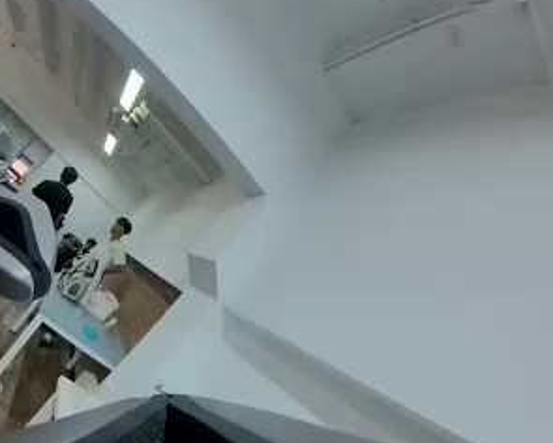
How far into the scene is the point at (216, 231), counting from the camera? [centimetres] ~174.3 centimetres.
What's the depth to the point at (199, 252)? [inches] ~64.6 inches.
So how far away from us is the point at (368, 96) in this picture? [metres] ~2.048 metres.
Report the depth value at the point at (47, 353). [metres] ~2.062 metres.
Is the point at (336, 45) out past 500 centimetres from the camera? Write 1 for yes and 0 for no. 0
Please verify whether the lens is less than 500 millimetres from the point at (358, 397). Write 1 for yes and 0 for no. 0
